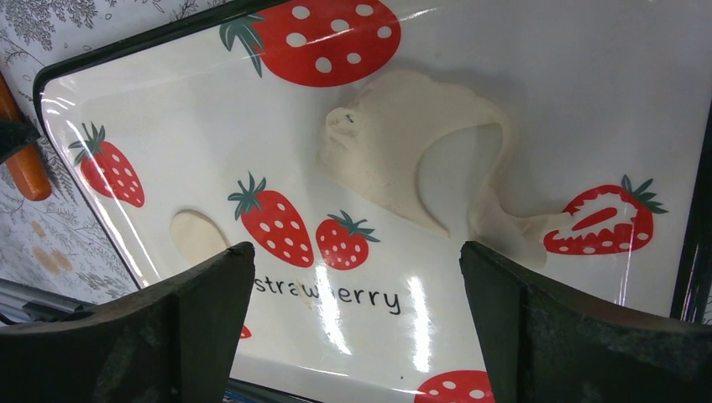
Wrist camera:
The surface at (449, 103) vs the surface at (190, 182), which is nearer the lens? surface at (449, 103)
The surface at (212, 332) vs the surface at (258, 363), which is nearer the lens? surface at (212, 332)
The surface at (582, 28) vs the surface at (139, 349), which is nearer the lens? surface at (139, 349)
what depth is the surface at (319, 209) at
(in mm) 197
